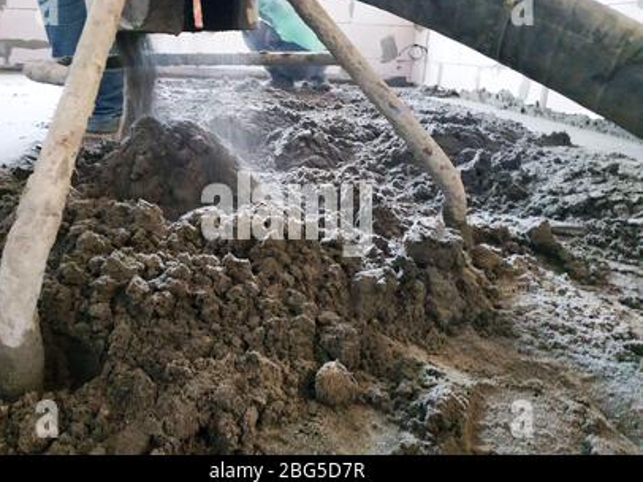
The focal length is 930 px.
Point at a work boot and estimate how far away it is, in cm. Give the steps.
Pixel: (46, 72)
Endpoints: (22, 70), (67, 72)
Apparent span = √((67 - 22)² + (72 - 70)²) = 45 px
True span ≈ 18.2 cm
Distance from the camera = focal length × true span / apparent span = 930 × 18.2 / 45 = 376.1 cm
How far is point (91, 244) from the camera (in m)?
3.243
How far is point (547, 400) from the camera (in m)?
3.117
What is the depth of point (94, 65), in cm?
317.3
